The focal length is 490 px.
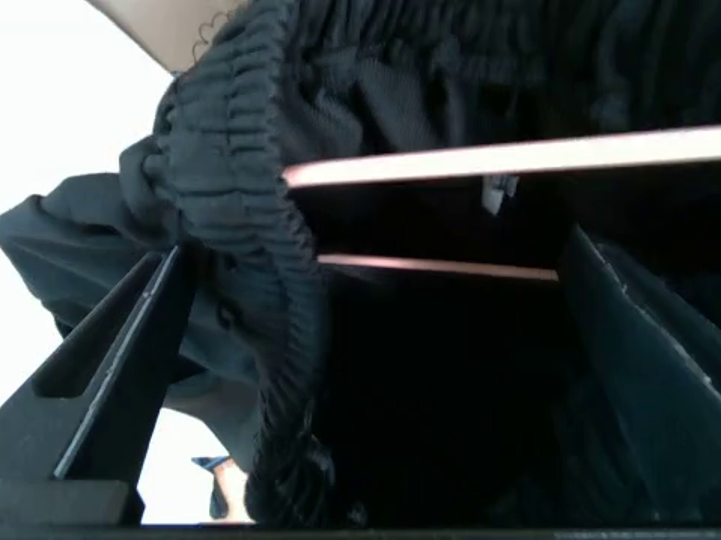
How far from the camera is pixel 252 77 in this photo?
13.3 cm

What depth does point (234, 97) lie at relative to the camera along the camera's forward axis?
13.6 cm

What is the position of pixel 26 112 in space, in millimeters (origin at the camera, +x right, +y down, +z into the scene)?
(-261, -124, 370)

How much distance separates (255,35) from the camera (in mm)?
137

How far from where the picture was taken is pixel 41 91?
1.254 ft

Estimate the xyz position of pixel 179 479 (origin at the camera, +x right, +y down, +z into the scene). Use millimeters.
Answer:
(-196, 226, 519)

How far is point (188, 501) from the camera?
517mm

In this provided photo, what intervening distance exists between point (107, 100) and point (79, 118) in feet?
0.13

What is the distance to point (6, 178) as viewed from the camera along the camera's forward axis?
1.164 feet

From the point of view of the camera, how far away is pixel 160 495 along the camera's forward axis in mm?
484

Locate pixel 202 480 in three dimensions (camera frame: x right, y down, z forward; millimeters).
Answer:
(-181, 241, 551)

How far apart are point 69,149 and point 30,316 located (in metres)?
0.15

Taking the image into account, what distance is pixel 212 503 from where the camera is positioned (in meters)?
0.55

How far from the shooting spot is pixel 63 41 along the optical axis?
401 mm
